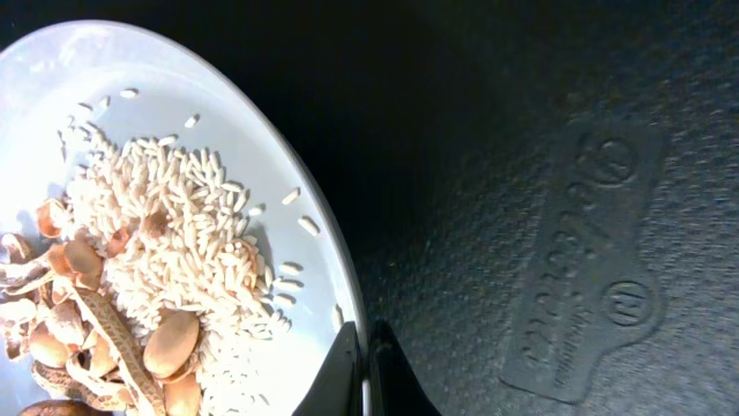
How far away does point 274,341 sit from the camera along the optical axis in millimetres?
120

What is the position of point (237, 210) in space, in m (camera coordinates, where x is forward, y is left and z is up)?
(0.120, 0.043, -0.001)

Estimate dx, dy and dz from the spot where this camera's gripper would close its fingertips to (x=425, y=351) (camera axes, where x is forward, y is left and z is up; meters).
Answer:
(0.029, -0.019, -0.014)

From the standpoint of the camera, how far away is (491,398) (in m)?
0.121

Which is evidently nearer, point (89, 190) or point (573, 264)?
point (573, 264)

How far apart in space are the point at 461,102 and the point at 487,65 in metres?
0.013

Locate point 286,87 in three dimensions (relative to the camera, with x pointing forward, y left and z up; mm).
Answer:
(125, 28, 40)

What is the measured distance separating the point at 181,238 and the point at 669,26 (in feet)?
0.506

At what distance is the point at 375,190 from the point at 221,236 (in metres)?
0.052

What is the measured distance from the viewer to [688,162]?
0.329 ft

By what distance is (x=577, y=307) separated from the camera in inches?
4.39

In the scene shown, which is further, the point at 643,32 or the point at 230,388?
the point at 230,388

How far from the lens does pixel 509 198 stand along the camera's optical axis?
112mm

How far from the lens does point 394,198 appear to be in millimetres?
121

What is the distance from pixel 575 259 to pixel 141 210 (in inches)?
5.53

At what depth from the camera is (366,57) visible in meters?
0.117

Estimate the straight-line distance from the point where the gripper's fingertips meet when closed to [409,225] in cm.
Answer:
4.0

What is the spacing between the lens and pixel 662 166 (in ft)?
0.334

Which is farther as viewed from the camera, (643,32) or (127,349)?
(127,349)

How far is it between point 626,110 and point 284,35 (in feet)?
0.345

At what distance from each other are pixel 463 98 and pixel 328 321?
7.8 cm

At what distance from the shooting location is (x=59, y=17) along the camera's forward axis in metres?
0.143

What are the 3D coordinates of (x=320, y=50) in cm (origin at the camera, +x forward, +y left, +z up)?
(12.1, 1.6, 5.1)

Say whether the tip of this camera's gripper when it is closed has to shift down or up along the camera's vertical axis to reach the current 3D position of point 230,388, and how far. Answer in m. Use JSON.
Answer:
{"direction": "down", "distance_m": 0.027}

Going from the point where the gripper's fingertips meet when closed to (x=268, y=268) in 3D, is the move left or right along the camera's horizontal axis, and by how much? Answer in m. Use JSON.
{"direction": "left", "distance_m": 0.031}
